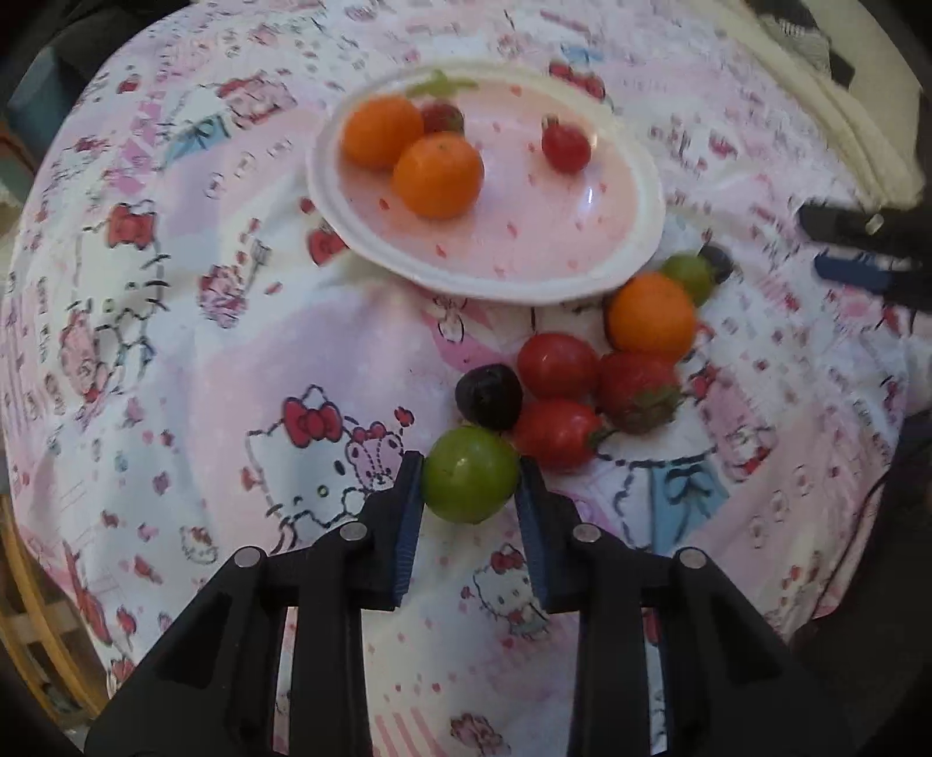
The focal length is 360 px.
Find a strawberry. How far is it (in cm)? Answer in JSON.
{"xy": [443, 117], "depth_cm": 16.3}
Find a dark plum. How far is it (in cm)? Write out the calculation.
Location: (488, 396)
Opposite edges: (458, 382), (522, 407)
Size in the image = √((522 - 458)² + (407 - 382)²) = 69 px
Physical size ≈ 2.6 cm
Distance = focal length × physical size / size in the image = 360 × 2.6 / 69 = 13.6 cm
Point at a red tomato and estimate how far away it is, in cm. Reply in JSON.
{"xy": [565, 147], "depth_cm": 17.5}
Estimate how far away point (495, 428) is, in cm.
13.3
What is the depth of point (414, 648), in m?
0.104
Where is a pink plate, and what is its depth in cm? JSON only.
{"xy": [629, 245], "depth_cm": 16.1}
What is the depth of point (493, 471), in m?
0.100
